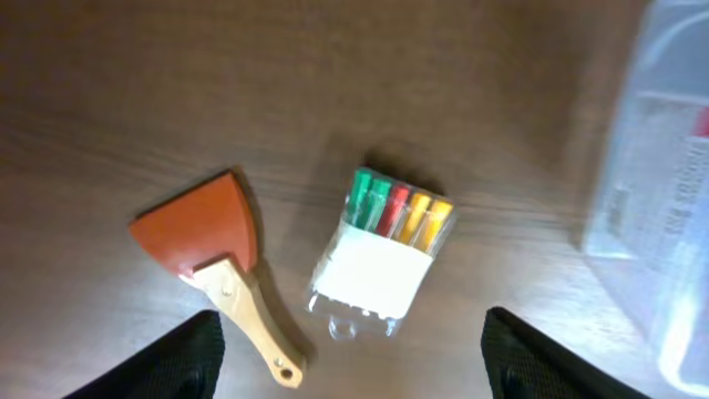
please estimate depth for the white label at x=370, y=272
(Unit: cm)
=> 23.3
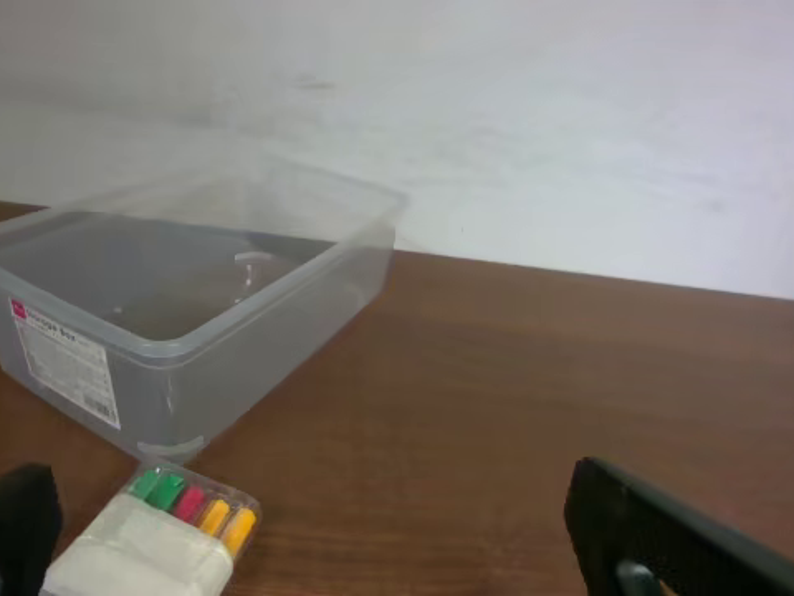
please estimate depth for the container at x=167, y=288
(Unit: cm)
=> 49.3
